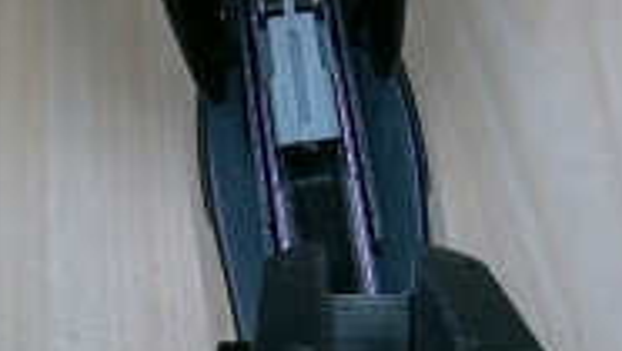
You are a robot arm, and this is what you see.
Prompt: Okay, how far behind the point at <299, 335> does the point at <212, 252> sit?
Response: About 96 millimeters.

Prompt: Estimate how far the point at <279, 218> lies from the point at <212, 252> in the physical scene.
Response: About 37 millimeters.

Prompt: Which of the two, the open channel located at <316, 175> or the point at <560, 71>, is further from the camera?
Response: The point at <560, 71>.

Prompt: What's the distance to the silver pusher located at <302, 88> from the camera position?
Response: About 145 millimeters.

